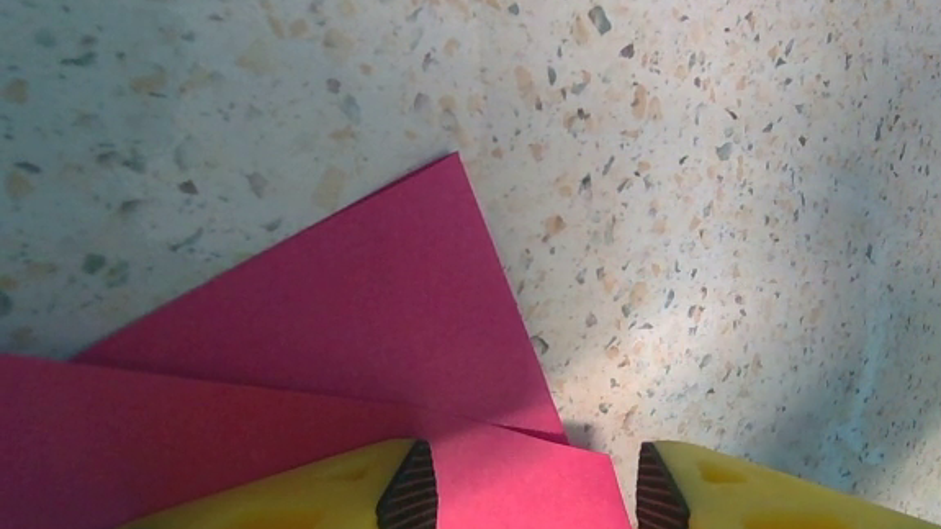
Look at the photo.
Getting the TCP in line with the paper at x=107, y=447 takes 4.5 cm left and 2.3 cm up.
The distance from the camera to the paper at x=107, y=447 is 6.6 cm.
